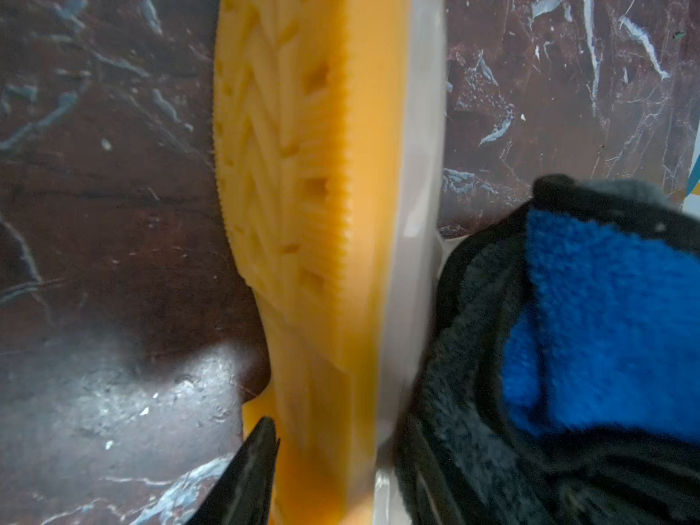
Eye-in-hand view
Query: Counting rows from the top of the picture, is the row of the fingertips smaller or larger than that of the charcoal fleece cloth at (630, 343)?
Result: Larger
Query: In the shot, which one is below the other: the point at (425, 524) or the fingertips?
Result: The point at (425, 524)
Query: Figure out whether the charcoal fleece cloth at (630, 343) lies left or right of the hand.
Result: Right
